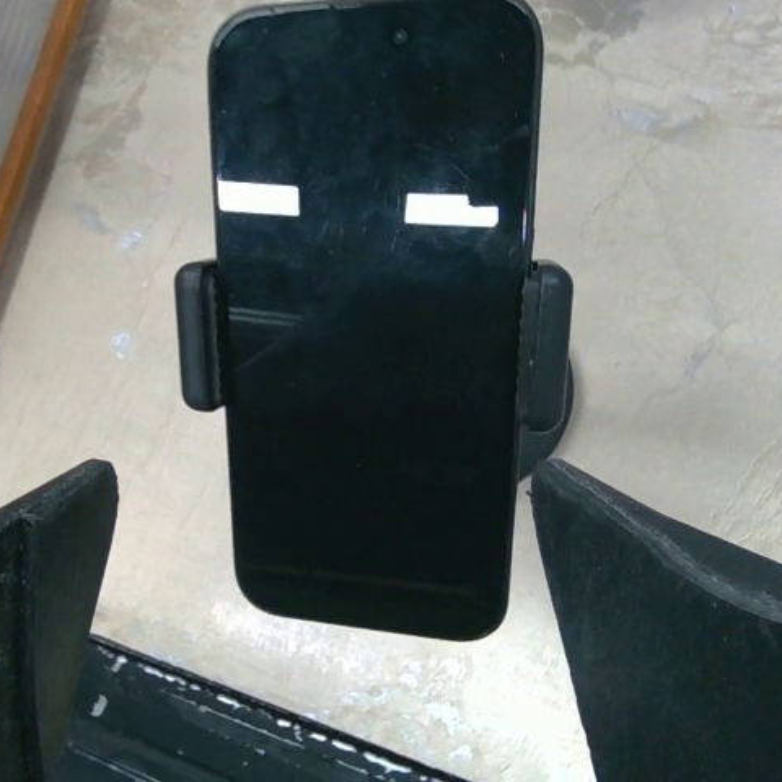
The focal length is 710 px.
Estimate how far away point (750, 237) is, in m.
0.347
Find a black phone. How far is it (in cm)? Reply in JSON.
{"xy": [372, 96], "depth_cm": 14.5}
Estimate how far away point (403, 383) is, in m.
0.159
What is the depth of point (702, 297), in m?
0.351
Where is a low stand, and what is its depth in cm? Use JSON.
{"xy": [544, 316], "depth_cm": 14.4}
